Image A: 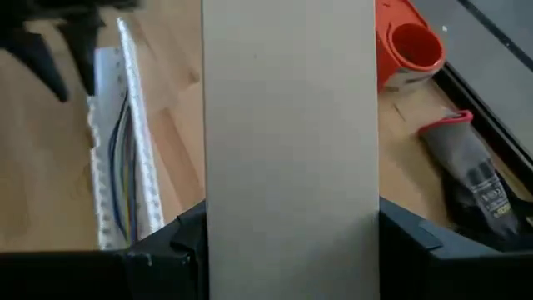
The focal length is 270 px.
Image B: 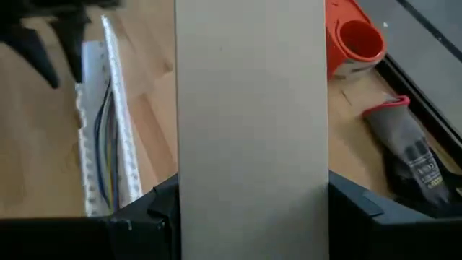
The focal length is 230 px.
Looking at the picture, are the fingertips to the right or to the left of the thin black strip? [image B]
Left

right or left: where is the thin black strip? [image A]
Right

